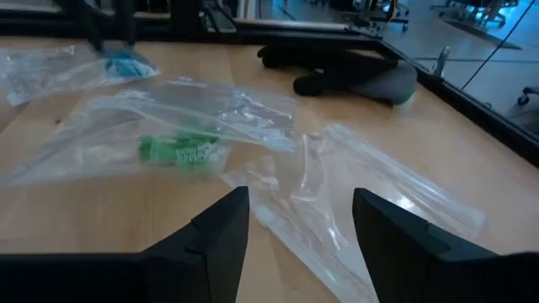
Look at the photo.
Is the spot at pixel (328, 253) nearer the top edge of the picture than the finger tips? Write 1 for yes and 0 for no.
0
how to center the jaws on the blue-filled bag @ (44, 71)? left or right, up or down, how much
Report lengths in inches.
left by 11.1, up by 1.3
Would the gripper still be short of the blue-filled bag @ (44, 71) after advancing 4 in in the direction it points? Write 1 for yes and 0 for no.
1
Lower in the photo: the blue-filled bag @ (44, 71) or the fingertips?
the fingertips
